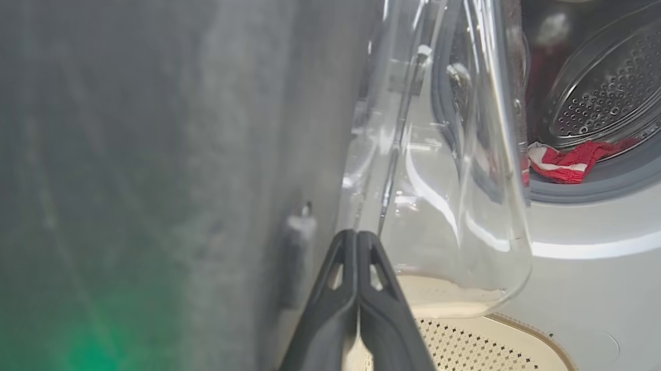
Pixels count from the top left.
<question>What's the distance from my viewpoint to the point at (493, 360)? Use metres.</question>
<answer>0.515 m.</answer>
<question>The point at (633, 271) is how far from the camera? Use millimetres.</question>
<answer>428 mm.</answer>
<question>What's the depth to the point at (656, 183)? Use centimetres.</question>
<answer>38.2 cm.</answer>
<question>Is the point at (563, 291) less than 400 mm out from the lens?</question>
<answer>No.</answer>
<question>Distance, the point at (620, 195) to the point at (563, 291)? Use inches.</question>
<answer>6.1 in.</answer>
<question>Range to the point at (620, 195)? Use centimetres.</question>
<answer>40.7 cm.</answer>
